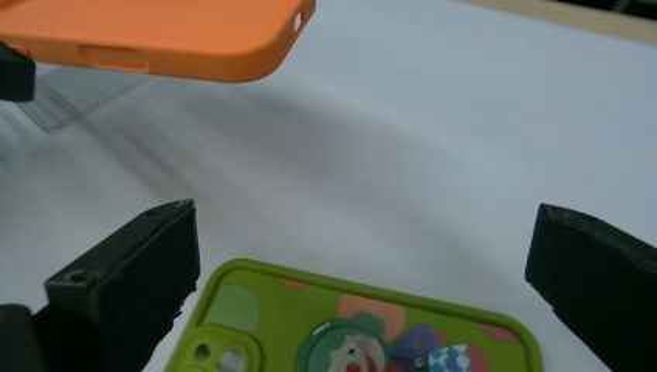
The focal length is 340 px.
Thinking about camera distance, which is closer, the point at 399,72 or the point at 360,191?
the point at 360,191

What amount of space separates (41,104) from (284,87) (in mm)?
216

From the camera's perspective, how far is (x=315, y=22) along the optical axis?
0.348m

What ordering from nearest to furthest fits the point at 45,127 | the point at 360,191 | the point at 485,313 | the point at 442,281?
the point at 485,313 → the point at 442,281 → the point at 360,191 → the point at 45,127

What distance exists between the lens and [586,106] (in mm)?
238

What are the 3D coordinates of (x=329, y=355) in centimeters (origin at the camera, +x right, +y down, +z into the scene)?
(0.0, 7.2, 14.2)

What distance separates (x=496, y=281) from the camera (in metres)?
0.166

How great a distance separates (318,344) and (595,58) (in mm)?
308

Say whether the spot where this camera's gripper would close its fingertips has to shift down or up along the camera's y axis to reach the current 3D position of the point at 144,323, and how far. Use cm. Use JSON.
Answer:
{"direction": "down", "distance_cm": 1.9}

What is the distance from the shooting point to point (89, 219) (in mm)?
213

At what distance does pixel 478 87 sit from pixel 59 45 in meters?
0.257

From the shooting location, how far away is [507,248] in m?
0.177

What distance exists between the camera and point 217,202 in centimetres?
21.2

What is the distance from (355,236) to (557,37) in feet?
0.872

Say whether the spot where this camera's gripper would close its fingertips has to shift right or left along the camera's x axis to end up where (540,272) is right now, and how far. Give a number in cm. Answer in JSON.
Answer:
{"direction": "right", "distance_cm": 4.5}

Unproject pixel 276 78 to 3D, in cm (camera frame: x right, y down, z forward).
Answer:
(-4.5, -9.3, 29.2)

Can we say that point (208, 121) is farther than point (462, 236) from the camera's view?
Yes

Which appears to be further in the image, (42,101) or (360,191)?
(42,101)

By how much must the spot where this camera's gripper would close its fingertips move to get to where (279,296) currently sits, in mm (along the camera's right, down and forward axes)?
(-32, 46, 48)

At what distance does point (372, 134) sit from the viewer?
9.40 inches

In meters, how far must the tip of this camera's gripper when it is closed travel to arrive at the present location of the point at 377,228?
0.083

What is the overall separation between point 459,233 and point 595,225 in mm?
112

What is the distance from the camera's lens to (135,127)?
266 millimetres

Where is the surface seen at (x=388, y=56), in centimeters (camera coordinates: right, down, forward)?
(5.3, -11.5, 29.8)

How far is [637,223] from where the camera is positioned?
17.9cm

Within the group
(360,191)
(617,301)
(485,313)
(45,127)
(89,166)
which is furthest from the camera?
(45,127)

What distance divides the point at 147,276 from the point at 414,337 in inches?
4.66
